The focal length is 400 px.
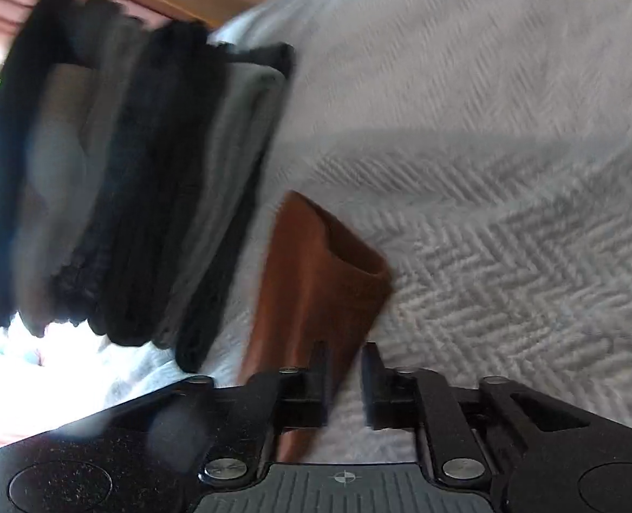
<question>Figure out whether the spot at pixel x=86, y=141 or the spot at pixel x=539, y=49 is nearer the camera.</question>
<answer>the spot at pixel x=539, y=49</answer>
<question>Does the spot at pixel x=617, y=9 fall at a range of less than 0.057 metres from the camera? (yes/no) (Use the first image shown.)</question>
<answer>no</answer>
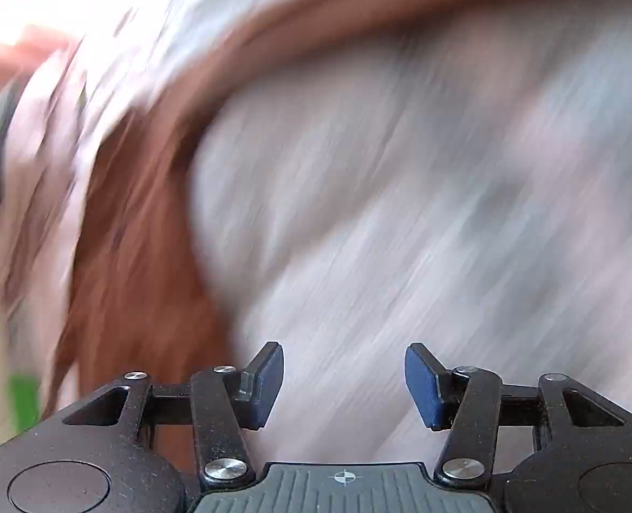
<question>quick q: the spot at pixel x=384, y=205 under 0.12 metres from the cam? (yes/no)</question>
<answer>no</answer>
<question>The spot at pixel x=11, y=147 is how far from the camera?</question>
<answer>approximately 0.709 metres</answer>
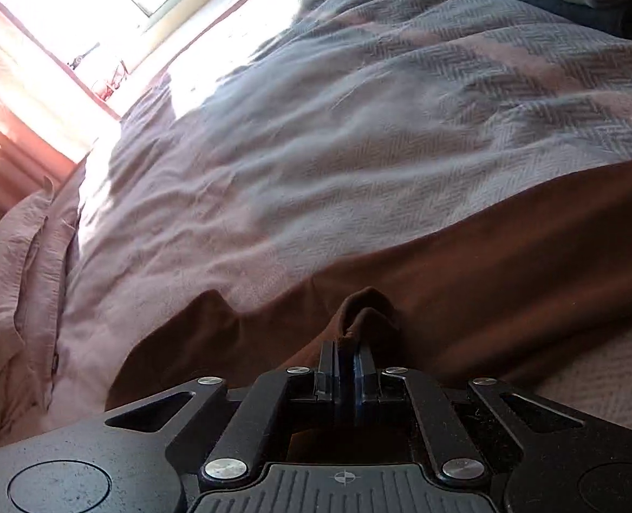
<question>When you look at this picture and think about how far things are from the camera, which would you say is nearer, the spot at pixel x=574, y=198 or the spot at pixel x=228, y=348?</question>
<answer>the spot at pixel x=574, y=198</answer>
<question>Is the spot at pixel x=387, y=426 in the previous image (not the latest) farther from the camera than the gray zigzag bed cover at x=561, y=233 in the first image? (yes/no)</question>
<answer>yes</answer>
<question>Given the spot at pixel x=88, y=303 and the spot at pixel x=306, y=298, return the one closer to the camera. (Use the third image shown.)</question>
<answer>the spot at pixel x=306, y=298</answer>
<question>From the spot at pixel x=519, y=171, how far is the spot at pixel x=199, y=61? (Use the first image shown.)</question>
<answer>approximately 0.261 metres</answer>
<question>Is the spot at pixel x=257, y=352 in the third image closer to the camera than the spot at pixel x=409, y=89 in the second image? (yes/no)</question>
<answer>no</answer>
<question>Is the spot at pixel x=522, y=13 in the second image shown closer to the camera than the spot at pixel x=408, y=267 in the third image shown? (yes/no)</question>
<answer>yes</answer>
